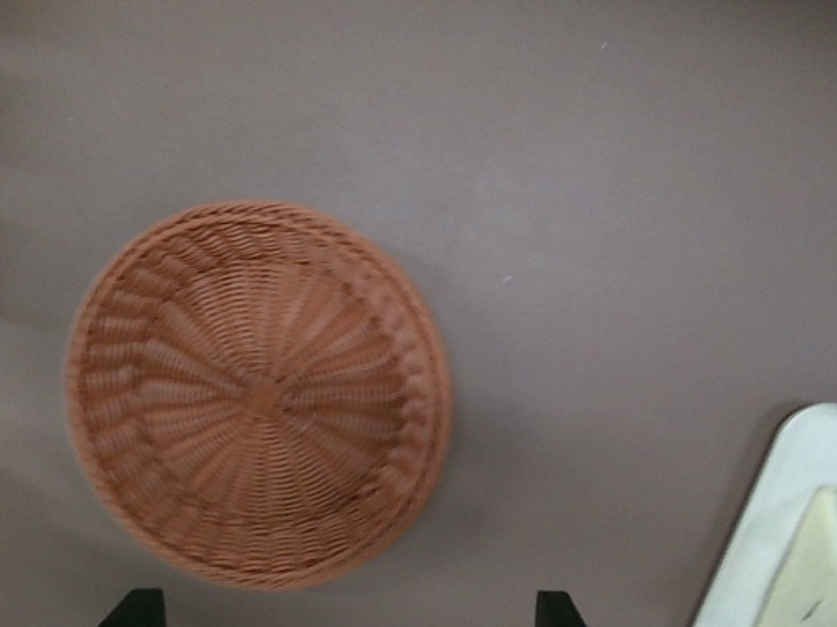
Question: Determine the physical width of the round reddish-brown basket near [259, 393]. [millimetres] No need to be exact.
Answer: Somewhere near 289 millimetres.

